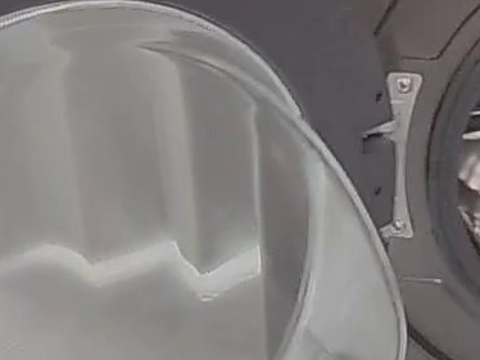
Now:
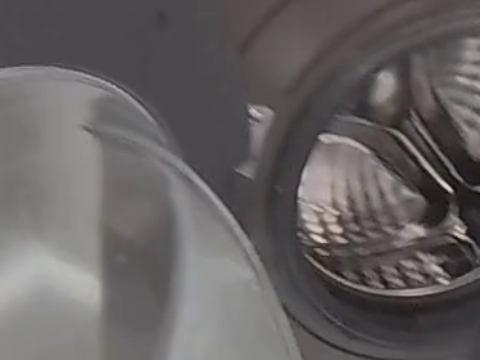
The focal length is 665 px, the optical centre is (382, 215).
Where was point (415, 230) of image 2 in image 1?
out of view
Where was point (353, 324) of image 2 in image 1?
out of view
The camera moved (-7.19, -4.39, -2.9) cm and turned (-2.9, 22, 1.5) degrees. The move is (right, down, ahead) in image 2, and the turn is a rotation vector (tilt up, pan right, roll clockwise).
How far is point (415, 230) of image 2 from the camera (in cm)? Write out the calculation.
In image 1: out of view, so can't triangulate
Estimated depth ≈ 91.5 cm
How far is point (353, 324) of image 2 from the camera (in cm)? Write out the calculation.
In image 1: out of view, so can't triangulate
Estimated depth ≈ 58.2 cm
